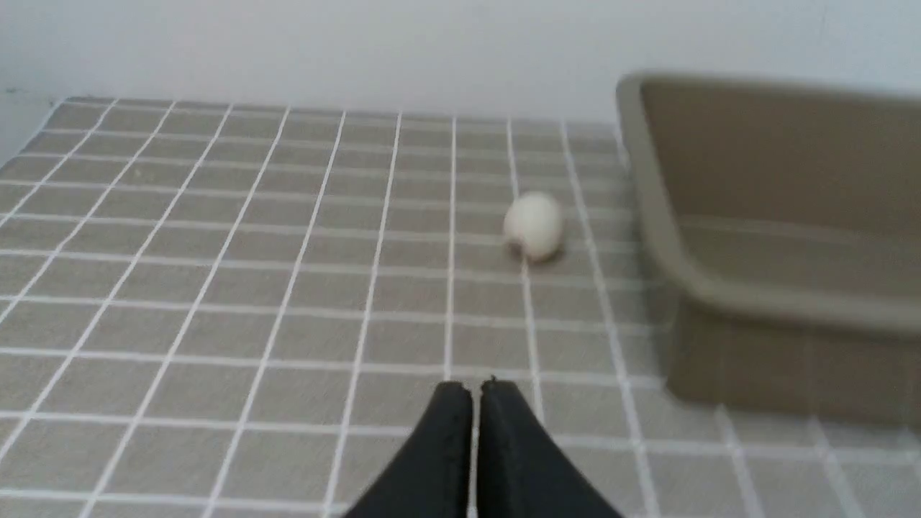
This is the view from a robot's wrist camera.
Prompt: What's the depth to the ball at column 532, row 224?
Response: 0.413 metres

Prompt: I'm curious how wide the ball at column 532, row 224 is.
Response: 0.040 metres

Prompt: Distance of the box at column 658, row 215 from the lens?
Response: 0.308 metres

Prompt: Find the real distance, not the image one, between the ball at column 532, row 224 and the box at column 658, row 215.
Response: 0.116 metres

